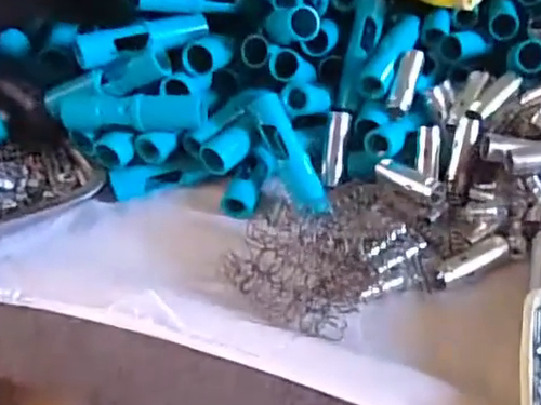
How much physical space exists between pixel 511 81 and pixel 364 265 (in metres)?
0.249

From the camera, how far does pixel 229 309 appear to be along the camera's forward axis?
0.506 metres

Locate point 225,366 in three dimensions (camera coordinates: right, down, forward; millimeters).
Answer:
(-32, 120, 474)

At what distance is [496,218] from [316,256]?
16.5 centimetres

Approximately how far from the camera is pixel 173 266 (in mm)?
549

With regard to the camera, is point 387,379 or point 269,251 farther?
point 269,251

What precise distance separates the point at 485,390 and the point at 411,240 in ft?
0.487

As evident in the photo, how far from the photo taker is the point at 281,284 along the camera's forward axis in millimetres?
521

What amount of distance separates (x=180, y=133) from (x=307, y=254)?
0.171 m

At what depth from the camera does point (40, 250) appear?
1.921 feet

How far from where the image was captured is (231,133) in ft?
1.955

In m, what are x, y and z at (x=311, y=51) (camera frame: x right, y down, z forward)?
(0.041, -0.147, 0.632)

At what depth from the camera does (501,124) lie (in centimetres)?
58.3

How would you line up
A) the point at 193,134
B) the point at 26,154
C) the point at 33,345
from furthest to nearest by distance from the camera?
the point at 26,154
the point at 193,134
the point at 33,345

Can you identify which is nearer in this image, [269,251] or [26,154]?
[269,251]

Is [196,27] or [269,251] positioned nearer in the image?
[269,251]

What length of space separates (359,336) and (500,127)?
24.9 cm

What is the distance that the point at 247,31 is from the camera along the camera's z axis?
0.655 metres

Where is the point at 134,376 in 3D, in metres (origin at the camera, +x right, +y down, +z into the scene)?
(-0.098, 0.129, 0.488)

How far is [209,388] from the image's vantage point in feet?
1.540

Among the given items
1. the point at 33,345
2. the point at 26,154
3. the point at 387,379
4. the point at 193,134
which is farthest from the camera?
the point at 26,154

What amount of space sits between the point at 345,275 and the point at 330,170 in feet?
0.439

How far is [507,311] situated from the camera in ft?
1.574
